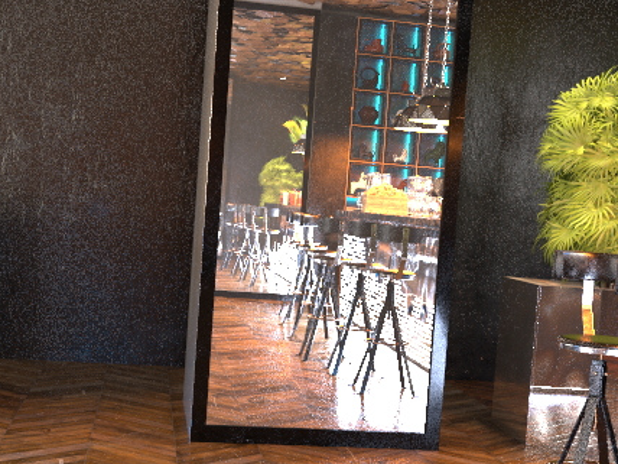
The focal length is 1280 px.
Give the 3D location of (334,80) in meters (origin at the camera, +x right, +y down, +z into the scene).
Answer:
(0.13, -0.75, 6.38)

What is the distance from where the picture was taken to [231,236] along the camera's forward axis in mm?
6344

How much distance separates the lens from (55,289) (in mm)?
8952

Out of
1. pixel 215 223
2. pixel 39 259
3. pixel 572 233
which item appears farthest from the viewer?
pixel 39 259

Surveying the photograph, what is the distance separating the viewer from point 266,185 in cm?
636

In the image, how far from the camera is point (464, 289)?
30.5 feet

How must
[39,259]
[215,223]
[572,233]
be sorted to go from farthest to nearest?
[39,259], [572,233], [215,223]

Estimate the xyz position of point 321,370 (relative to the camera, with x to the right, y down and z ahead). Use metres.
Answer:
(0.06, 0.70, 6.42)

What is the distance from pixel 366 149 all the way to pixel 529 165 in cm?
321

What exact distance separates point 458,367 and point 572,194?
2715mm

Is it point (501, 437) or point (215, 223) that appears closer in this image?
point (215, 223)

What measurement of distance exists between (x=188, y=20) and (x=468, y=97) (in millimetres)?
2045

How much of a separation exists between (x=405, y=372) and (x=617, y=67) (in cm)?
394

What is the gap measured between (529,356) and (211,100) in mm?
2166

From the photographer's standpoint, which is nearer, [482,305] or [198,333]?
[198,333]

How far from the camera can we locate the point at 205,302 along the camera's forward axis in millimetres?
6311

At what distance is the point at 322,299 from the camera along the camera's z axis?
641 centimetres

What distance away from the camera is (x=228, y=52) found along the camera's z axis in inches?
248

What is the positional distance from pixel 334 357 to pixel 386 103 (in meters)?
1.30

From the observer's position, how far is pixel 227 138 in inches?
249

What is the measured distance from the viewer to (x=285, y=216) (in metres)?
6.37

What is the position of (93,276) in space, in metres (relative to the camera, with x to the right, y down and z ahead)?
(-1.47, 0.31, 8.98)

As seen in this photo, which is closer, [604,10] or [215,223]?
[215,223]
